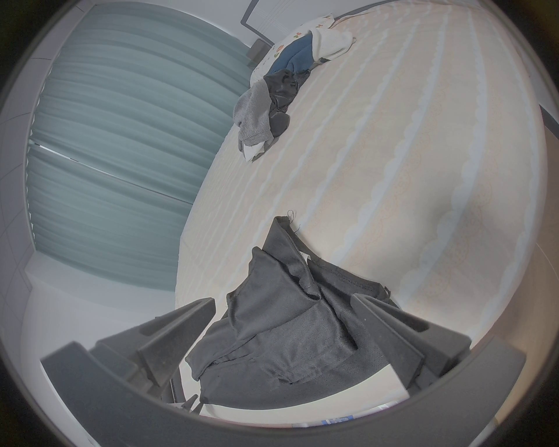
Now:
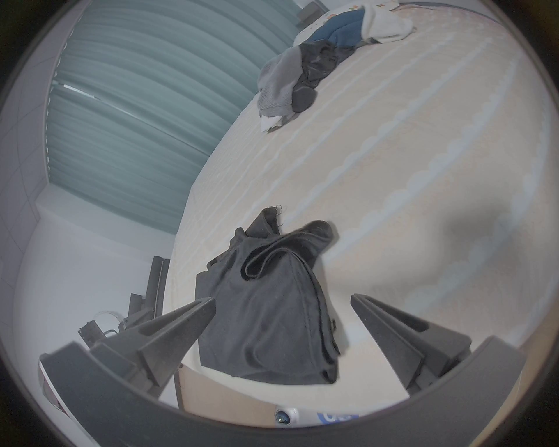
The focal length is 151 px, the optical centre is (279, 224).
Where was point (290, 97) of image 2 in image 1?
[268, 124]
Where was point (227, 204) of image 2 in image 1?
[229, 236]
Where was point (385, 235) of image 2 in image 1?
[396, 196]
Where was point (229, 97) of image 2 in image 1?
[201, 144]
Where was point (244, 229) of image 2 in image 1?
[260, 246]
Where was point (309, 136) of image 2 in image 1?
[297, 150]
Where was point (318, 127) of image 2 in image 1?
[301, 141]
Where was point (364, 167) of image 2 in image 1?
[355, 156]
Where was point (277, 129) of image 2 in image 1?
[261, 155]
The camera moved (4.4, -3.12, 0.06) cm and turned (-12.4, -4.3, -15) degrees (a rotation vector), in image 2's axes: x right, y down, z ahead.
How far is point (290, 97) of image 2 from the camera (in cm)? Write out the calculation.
In image 1: (268, 124)
Lens distortion: too large to triangulate
Depth by eye ~ 25.9 cm
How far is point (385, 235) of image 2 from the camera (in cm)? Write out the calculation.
In image 1: (396, 196)
Lens distortion: too large to triangulate
Depth by eye ~ 11.3 cm
